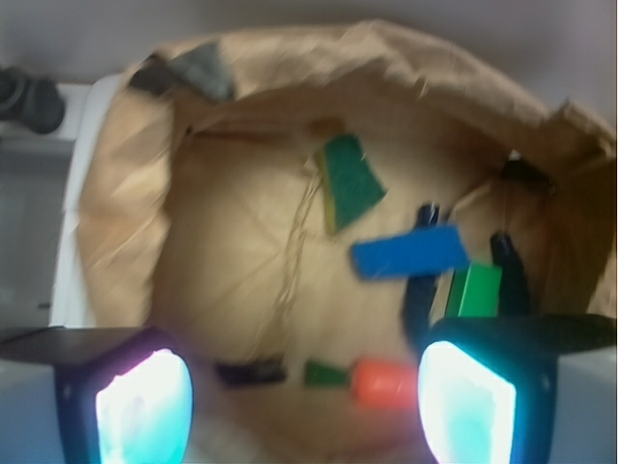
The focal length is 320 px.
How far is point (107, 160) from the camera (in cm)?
11.5
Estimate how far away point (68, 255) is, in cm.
22.2
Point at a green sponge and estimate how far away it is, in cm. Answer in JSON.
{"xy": [352, 190], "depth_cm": 20.6}
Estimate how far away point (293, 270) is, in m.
0.22
